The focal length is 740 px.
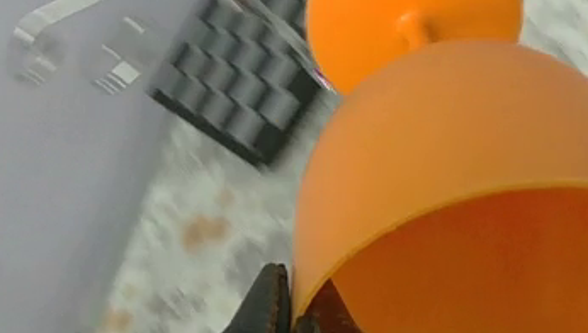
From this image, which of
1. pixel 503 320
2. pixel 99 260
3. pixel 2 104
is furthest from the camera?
pixel 99 260

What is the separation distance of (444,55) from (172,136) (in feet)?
2.741

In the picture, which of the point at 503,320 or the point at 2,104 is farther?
the point at 2,104

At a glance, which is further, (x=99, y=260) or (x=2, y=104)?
(x=99, y=260)

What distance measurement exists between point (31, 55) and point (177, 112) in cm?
19.8

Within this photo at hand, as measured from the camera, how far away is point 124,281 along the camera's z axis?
2.950 feet

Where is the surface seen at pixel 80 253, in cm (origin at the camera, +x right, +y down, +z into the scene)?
(-28.7, 11.8, 98.7)

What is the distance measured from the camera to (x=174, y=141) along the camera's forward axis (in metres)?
0.954

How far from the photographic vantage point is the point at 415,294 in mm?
173

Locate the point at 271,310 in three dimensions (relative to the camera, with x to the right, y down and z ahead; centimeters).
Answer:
(-0.4, 2.2, 11.2)

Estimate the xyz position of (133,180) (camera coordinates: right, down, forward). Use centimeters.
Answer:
(-21.7, 2.0, 99.9)

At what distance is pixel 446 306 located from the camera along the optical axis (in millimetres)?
172

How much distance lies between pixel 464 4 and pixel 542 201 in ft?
0.331

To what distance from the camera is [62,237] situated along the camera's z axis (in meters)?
0.968

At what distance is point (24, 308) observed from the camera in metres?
0.937

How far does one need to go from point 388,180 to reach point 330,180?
0.018 m

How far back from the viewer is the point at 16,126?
0.921m

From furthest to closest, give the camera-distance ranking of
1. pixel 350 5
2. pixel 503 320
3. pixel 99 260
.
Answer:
1. pixel 99 260
2. pixel 350 5
3. pixel 503 320

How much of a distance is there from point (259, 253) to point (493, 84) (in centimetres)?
63.7

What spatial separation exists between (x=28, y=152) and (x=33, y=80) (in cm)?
9.1

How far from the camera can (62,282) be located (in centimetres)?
97.0

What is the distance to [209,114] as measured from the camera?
0.877 m
